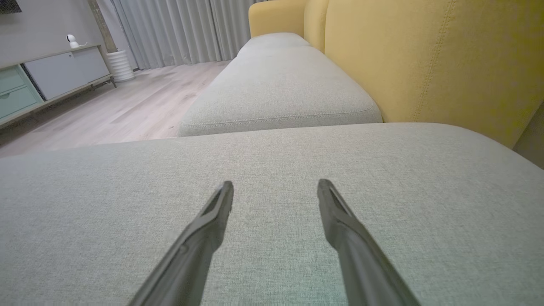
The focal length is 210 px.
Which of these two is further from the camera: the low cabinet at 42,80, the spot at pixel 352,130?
low cabinet at 42,80
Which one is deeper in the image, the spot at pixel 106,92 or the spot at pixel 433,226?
spot at pixel 106,92
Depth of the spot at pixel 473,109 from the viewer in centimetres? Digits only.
42.1
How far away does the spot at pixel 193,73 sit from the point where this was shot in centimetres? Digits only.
272.4
